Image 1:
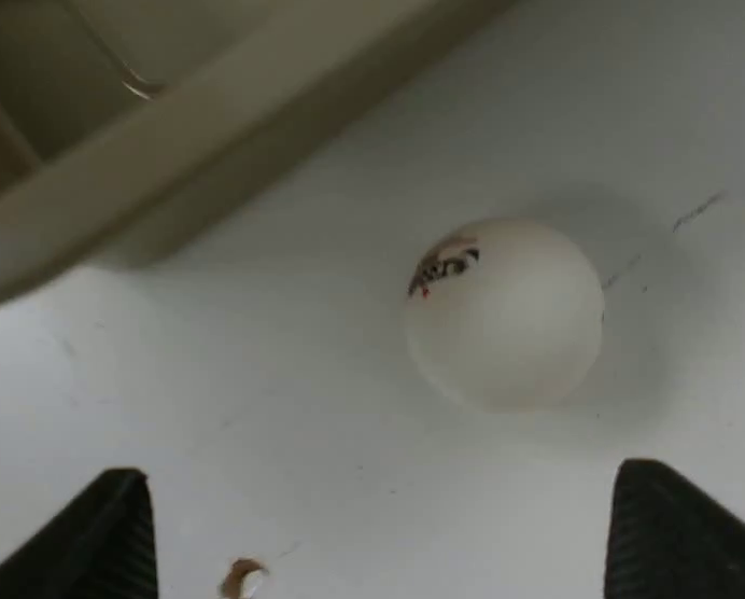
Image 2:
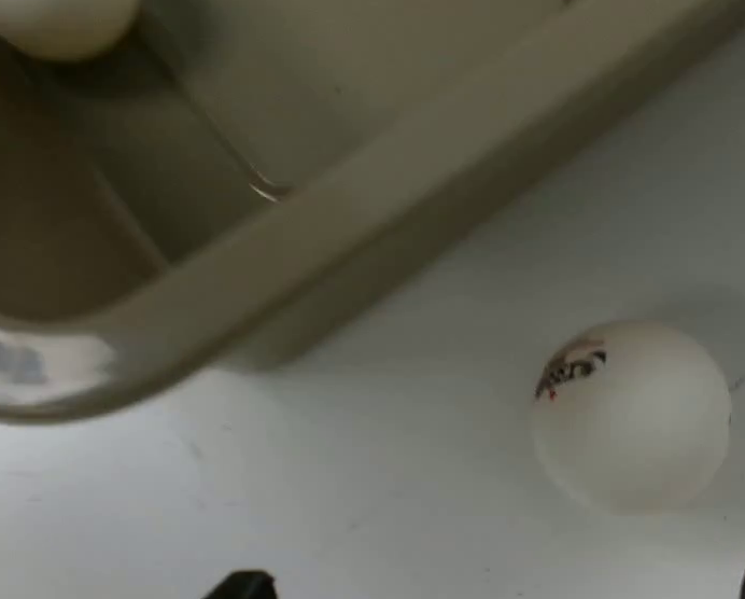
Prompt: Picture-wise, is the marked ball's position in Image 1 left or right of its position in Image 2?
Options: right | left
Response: left

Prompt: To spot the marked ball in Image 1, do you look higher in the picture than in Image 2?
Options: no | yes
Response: yes

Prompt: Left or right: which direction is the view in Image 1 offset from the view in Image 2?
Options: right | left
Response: right

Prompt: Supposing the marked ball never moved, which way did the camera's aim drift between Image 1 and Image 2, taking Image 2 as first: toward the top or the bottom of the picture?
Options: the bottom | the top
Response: the bottom

